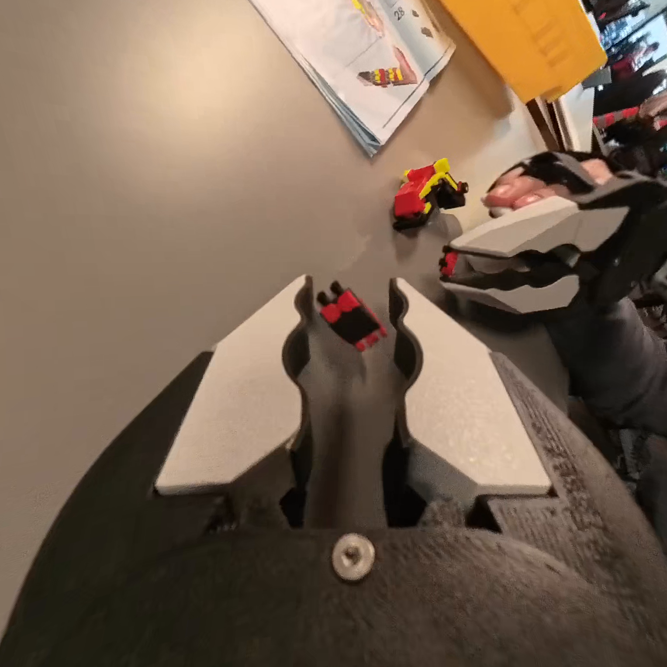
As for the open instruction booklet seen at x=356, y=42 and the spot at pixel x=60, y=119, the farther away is the open instruction booklet seen at x=356, y=42.
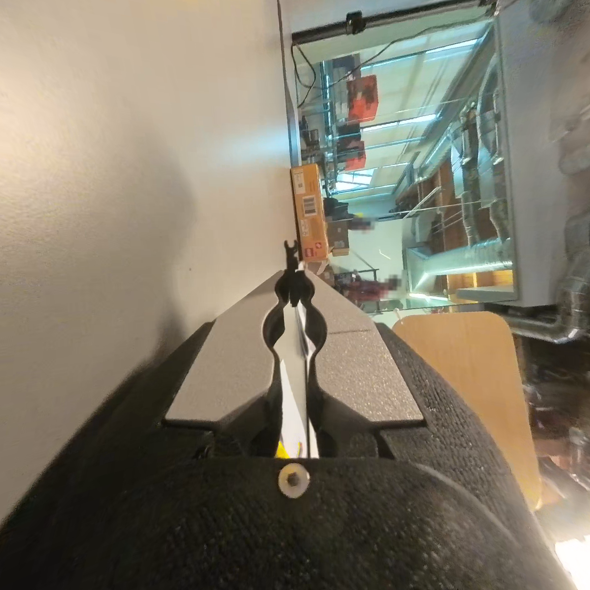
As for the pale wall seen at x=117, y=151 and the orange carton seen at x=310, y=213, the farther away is the orange carton.
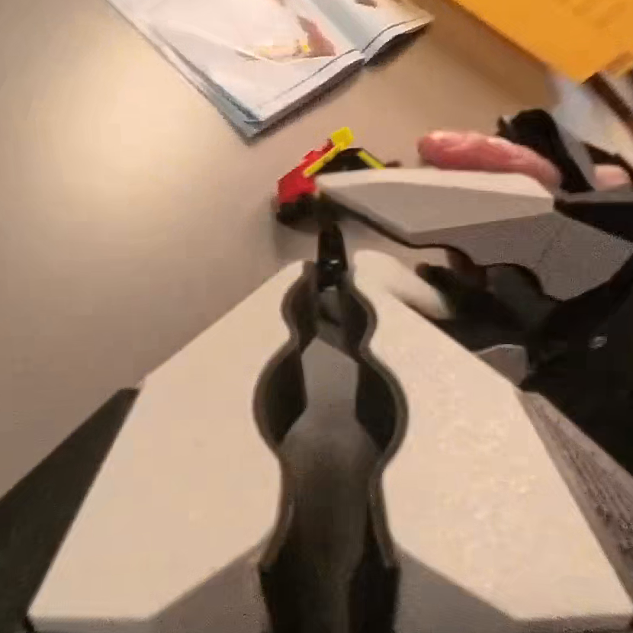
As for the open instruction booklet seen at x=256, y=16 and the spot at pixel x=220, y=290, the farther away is the open instruction booklet seen at x=256, y=16.
